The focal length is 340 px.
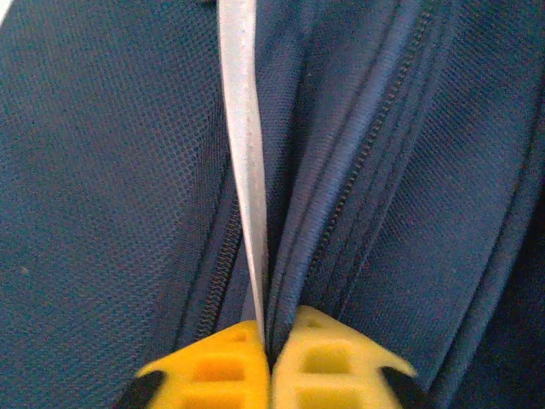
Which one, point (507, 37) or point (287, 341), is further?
point (507, 37)

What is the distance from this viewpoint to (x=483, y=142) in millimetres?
112

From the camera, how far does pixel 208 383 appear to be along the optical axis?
0.059 metres

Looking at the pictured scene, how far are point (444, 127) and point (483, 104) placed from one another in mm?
17

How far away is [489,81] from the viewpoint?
0.112 metres

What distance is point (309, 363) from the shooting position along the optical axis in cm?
6.9

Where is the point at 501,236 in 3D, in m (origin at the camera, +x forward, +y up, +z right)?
(0.110, -0.010, 0.077)

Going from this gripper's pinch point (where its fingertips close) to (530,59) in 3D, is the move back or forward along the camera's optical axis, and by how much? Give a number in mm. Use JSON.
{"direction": "forward", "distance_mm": 19}

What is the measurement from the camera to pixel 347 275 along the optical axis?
0.098 metres

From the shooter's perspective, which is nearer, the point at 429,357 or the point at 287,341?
the point at 287,341

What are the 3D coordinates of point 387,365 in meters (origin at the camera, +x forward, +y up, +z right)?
(0.063, -0.030, 0.023)

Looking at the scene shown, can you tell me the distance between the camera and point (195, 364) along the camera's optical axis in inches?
2.68

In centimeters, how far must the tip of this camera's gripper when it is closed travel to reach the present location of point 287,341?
2.1

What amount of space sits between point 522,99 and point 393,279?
0.076m

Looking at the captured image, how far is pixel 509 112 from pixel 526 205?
0.032 meters

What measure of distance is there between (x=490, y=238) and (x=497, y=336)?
0.034m

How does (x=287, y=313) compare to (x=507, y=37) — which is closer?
(x=287, y=313)

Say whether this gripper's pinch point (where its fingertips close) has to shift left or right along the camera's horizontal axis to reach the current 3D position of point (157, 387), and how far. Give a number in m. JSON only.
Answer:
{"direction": "left", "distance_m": 0.021}

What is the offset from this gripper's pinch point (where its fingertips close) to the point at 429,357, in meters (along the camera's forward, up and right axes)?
(0.011, -0.013, 0.049)

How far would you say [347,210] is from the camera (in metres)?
0.092

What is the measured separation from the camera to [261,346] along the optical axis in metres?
0.073

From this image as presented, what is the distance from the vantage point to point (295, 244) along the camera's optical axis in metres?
0.079

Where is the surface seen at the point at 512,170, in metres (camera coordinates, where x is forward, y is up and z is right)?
(0.111, 0.012, 0.082)

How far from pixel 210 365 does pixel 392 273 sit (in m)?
0.065

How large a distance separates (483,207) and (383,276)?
0.041 metres
